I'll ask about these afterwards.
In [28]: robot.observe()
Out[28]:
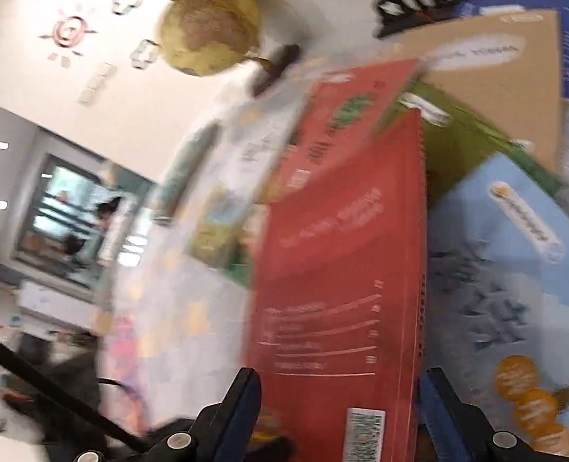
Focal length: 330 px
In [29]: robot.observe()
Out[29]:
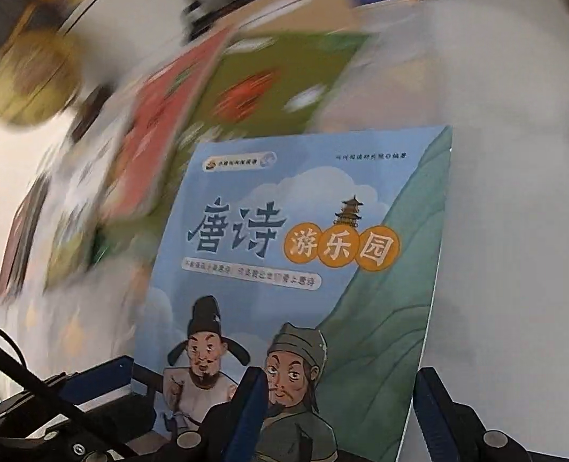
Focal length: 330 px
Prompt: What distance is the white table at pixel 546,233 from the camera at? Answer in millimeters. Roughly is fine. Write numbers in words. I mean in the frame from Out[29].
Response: one hundred sixteen millimetres

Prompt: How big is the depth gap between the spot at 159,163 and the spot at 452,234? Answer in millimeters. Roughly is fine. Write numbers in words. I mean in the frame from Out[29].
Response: one hundred eleven millimetres

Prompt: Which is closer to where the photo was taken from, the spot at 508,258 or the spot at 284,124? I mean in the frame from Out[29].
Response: the spot at 508,258

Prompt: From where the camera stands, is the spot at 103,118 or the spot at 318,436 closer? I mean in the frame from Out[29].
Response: the spot at 318,436

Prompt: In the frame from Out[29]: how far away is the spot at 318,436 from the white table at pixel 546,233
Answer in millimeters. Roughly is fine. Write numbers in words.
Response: one hundred thirty-seven millimetres

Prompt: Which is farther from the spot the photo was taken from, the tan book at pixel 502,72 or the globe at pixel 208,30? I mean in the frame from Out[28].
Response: the globe

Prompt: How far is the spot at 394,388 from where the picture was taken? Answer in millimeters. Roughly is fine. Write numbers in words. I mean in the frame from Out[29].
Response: one hundred seven millimetres

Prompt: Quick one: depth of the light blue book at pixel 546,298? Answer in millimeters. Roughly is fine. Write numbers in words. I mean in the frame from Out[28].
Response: one hundred nine millimetres

